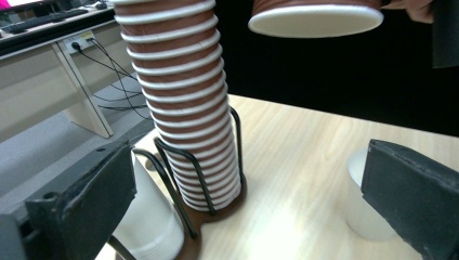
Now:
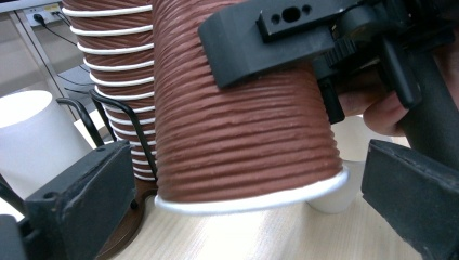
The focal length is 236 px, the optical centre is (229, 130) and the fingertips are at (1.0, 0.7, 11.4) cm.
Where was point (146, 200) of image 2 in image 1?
[202, 229]
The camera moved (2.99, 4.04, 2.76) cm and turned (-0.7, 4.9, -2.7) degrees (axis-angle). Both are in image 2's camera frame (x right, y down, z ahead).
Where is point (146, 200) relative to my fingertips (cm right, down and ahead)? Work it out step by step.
Same point in image 1: (202, 229)
Lens distortion: small
Without the rotation = (202, 229) rotated by (0.7, -4.9, 2.7) degrees = (177, 225)
Disparity in x = 177 - 146 = 31 px
Pixels from centre = 177 - 229 = -52 px
Depth = (focal length * move right - pixels from centre * move ahead) / disparity = (236 * 2.99 - (-52) * 2.76) / 31 = (705.64 - (-143.52)) / 31 = 849.16 / 31 = 27.4 cm
Right of the camera = (x - centre x) * depth / focal length = (146 - 229) * 27.4 / 236 = -9.6 cm
Down from the camera = (y - centre y) * depth / focal length = (200 - 130) * 27.4 / 236 = 8.1 cm
Offset = (right, down, depth) - fingertips = (-9.6, 8.1, 27.4) - (1.0, 0.7, 11.4) = (-10.6, 7.4, 16.0) cm
Between the fingers? no
